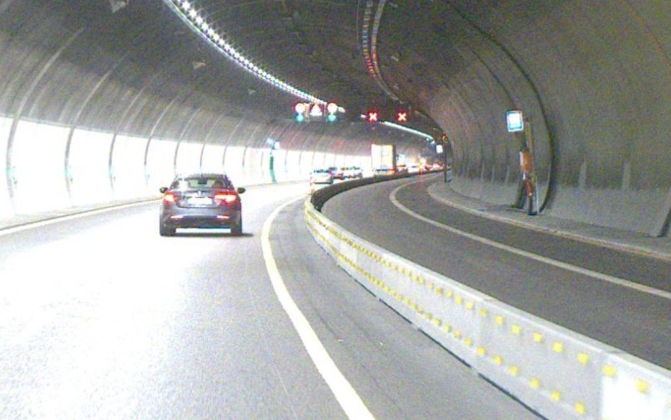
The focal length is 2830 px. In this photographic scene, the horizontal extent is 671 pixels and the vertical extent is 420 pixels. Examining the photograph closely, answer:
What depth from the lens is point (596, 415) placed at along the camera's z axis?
15.4 meters

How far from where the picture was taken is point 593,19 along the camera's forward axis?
226ft

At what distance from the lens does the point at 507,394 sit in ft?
64.2

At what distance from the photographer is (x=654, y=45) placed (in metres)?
62.5

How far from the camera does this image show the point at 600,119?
79918 millimetres

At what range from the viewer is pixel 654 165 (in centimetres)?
6766

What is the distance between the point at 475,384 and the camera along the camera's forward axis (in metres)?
20.2

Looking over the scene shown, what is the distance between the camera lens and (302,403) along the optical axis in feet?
60.5
